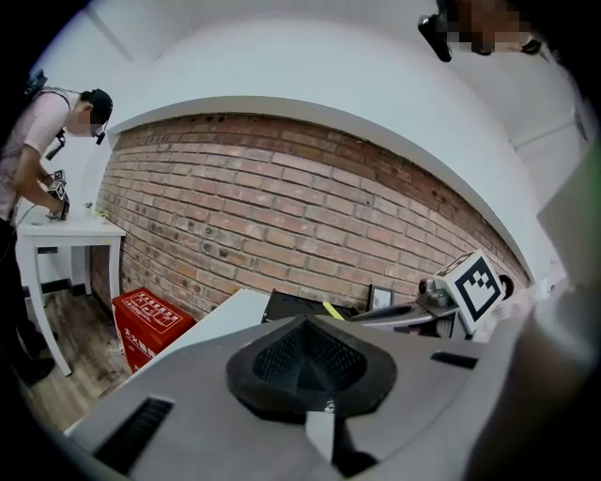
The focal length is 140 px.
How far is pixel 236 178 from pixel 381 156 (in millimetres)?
613

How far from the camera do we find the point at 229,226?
0.50 m

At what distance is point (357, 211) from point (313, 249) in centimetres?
21.9

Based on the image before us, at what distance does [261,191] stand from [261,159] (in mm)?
137

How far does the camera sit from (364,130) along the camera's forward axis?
1.367ft

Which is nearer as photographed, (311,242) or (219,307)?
(219,307)

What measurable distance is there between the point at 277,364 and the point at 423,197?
2.535 ft

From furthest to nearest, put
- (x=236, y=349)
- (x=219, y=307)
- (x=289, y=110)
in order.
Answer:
(x=289, y=110), (x=219, y=307), (x=236, y=349)

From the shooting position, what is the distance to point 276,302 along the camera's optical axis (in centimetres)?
31.7

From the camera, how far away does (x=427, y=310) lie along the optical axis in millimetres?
131

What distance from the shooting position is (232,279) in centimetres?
49.5

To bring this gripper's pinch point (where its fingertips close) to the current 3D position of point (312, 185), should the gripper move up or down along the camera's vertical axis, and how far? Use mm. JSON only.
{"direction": "up", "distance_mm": 262}

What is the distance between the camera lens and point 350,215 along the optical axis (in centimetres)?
50.8

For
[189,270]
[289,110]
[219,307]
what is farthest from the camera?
[189,270]

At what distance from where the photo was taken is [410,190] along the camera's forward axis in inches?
20.17

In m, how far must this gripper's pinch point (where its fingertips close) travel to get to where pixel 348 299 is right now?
0.46

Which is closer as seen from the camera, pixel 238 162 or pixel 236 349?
pixel 236 349

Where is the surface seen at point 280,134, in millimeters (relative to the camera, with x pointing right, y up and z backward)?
(-92, 444, -502)

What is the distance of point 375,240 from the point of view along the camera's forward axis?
50.8 cm

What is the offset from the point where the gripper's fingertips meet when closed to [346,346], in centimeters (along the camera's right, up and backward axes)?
(1.6, -0.4, 4.5)

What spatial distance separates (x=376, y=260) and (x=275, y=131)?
26.37 inches

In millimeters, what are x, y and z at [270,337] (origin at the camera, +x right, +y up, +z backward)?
(-19, -59, -76)

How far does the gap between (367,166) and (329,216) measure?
10.73 inches

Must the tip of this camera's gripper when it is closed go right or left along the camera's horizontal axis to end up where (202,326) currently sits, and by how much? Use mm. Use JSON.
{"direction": "left", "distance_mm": 221}

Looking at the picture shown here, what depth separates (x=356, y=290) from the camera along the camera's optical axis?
50.4cm

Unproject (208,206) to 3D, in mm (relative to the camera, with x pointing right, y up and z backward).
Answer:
(-372, 141, -495)

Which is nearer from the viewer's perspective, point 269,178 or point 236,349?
point 236,349
